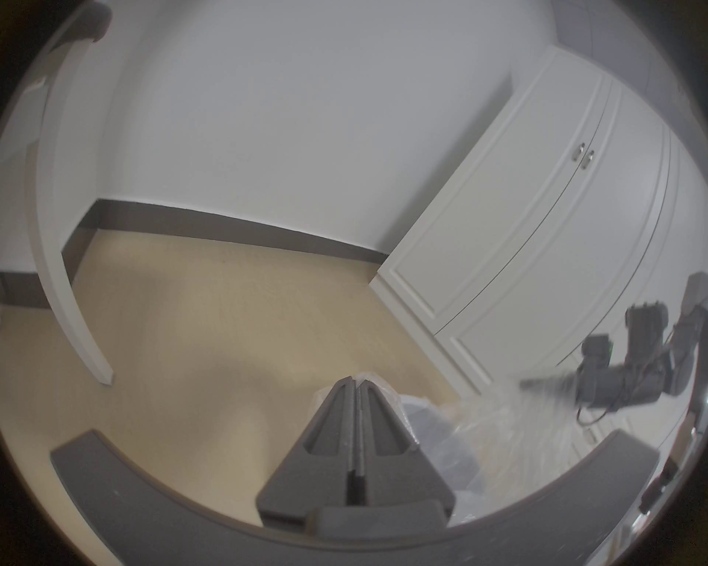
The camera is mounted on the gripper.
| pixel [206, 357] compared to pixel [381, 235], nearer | Pixel [206, 357]. |
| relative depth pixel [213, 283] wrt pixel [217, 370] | 138 mm. |
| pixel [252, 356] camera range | 365 mm. |
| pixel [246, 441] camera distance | 235 mm. |
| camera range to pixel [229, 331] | 371 mm. |
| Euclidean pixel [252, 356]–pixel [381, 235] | 927 mm. |
